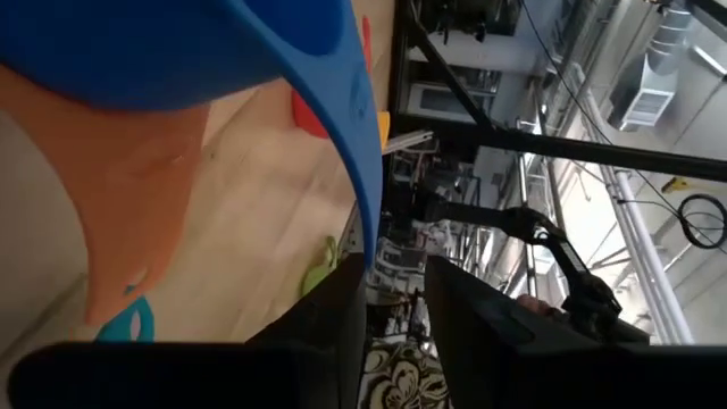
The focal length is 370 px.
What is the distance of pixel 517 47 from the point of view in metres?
3.823

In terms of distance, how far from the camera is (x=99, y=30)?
0.238 feet

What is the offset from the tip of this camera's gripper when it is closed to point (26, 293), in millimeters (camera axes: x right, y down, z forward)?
(-121, 9, 9)

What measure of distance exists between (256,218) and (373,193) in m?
0.202

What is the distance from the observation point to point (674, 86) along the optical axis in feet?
8.686

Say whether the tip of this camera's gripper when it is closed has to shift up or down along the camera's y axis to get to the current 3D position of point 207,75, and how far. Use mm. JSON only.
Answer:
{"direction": "up", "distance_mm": 48}

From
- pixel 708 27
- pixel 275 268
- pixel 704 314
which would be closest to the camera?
pixel 275 268

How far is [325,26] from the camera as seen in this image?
0.085m

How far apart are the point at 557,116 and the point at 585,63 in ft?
1.926

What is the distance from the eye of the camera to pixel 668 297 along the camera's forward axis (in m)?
2.271

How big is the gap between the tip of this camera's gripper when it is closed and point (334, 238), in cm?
45.9

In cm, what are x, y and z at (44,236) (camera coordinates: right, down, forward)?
(-10.6, 0.9, 12.0)

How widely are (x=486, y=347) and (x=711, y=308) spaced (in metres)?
3.097

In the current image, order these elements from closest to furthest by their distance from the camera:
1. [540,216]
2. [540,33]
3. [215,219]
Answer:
[215,219] < [540,216] < [540,33]

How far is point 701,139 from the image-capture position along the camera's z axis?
2.529m

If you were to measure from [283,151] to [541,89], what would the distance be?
4.466 meters

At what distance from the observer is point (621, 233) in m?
2.848

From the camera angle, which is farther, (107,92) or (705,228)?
(705,228)

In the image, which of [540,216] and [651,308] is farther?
[651,308]

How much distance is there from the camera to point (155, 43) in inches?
2.83

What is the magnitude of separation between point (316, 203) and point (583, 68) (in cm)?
426.2

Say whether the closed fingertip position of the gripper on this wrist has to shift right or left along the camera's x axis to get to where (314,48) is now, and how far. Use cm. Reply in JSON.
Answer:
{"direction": "left", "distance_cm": 2.2}

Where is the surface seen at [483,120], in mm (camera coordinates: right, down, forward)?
(250, -186, 782)

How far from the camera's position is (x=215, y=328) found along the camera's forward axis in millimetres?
250

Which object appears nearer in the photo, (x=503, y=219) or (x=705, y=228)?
(x=503, y=219)

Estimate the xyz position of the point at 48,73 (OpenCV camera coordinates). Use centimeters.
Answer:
(-7.3, -3.1, 8.4)

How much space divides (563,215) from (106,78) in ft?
14.000
